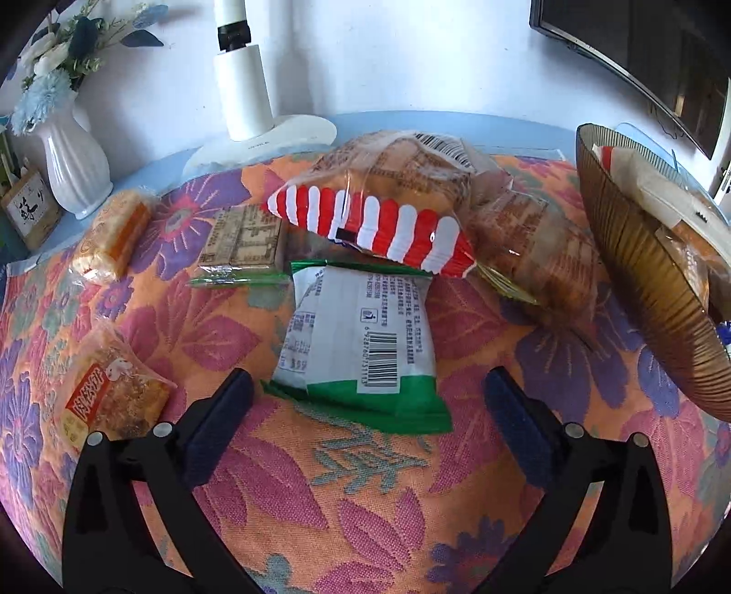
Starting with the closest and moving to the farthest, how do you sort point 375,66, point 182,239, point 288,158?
1. point 182,239
2. point 288,158
3. point 375,66

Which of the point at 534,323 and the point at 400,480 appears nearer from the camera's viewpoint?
the point at 400,480

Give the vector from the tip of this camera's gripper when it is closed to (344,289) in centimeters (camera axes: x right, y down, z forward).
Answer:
(-1.0, -3.8, -1.5)

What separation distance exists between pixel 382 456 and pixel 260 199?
0.166 m

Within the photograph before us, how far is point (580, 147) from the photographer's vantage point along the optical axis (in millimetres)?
111

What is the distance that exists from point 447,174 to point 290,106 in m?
0.298

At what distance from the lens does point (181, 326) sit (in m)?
0.126

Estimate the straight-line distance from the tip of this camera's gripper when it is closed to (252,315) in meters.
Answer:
0.062

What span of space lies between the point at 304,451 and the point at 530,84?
0.513m

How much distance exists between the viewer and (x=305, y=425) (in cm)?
10.1

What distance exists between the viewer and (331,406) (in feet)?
0.292

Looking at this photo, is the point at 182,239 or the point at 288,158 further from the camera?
the point at 288,158

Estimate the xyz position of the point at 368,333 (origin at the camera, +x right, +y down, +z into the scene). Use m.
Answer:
(0.001, 0.015, 0.103)

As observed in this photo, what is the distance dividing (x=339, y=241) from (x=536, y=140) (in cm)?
34.6

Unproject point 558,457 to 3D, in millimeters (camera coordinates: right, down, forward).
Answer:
(53, 45, 54)

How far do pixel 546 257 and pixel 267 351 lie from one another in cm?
13.2

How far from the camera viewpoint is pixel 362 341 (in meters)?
0.101

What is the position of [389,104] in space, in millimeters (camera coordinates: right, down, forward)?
(32, -252, 315)

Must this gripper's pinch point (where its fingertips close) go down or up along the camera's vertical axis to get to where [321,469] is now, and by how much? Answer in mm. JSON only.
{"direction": "down", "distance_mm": 29}

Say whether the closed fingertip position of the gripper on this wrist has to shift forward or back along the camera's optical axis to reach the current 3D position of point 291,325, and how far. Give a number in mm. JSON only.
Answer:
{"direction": "back", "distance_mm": 26}

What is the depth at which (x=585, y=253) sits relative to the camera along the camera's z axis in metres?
0.112

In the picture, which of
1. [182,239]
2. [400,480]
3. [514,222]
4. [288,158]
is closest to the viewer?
[400,480]

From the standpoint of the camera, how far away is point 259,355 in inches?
4.63

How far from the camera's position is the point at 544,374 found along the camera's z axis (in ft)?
0.356

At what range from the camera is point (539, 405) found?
0.076 meters

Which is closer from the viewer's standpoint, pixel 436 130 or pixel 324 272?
pixel 324 272
